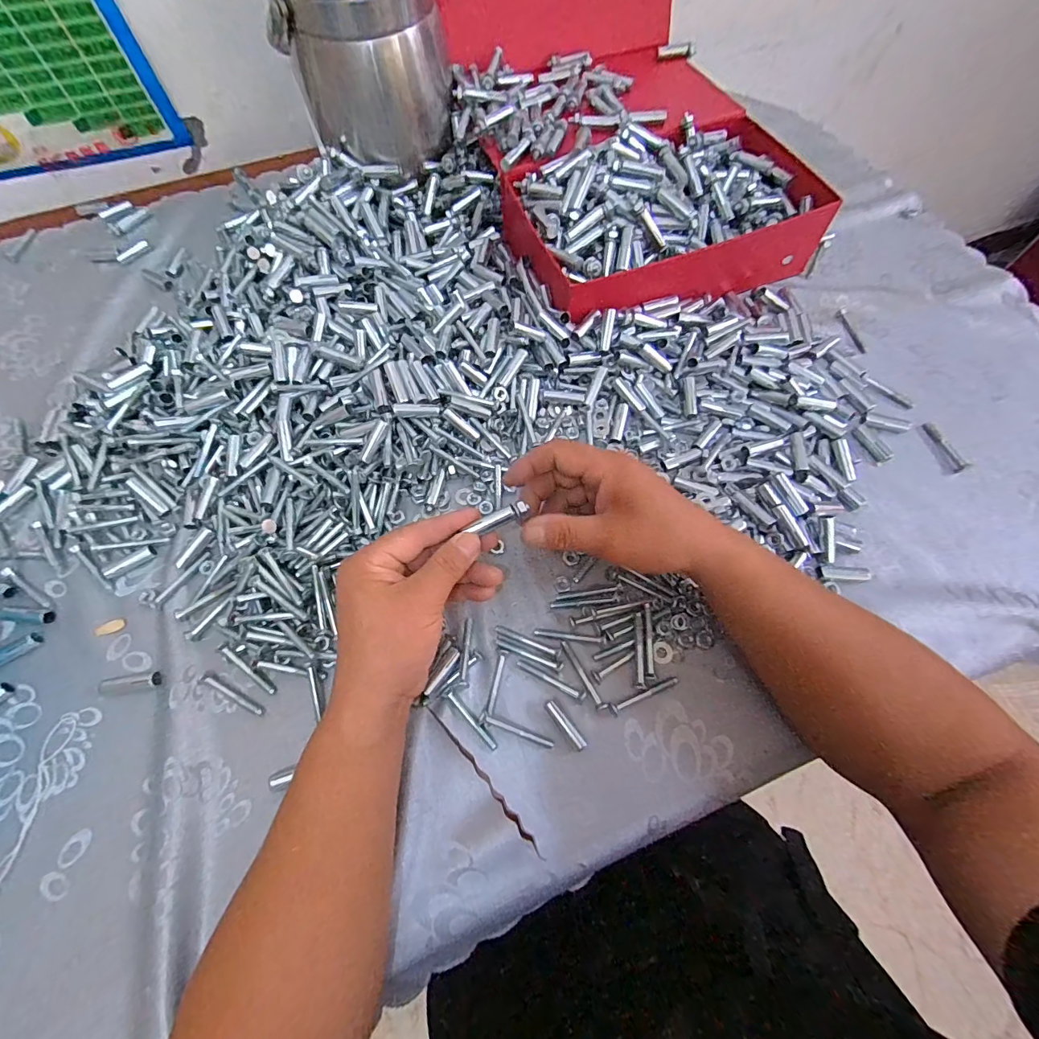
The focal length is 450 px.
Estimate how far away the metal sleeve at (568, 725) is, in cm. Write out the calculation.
Edges: (547, 701), (584, 749)
Real size ≈ 4.5 cm
Size in the image = sqrt((584 - 547)^2 + (749 - 701)^2) = 61 px
Depth = focal length * real size / size in the image = 450 * 4.5 / 61 = 33.2 cm
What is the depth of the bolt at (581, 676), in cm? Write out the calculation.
Edges: (562, 642), (604, 709)
Real size ≈ 6.0 cm
Size in the image = sqrt((604 - 562)^2 + (709 - 642)^2) = 79 px
Depth = focal length * real size / size in the image = 450 * 6.0 / 79 = 34.2 cm
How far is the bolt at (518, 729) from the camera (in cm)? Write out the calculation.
Edges: (482, 718), (554, 745)
Real size ≈ 5.6 cm
Size in the image = sqrt((554 - 482)^2 + (745 - 718)^2) = 77 px
Depth = focal length * real size / size in the image = 450 * 5.6 / 77 = 32.7 cm
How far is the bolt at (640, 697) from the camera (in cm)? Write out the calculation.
Edges: (612, 711), (677, 679)
Real size ≈ 5.4 cm
Size in the image = sqrt((677 - 612)^2 + (711 - 679)^2) = 72 px
Depth = focal length * real size / size in the image = 450 * 5.4 / 72 = 33.8 cm
